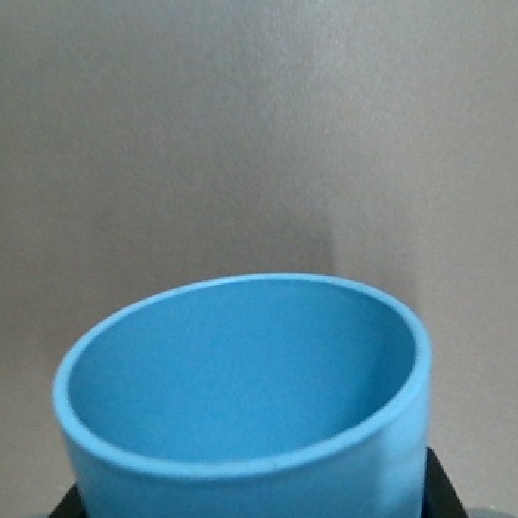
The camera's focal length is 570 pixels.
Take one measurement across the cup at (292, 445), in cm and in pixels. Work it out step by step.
Actual size: about 6.9 cm
Opposite edges: (67, 445), (425, 445)
Apparent size = 425 - 67 = 358 px
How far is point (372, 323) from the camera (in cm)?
14.4
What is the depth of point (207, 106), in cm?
18.7
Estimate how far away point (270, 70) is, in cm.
18.9
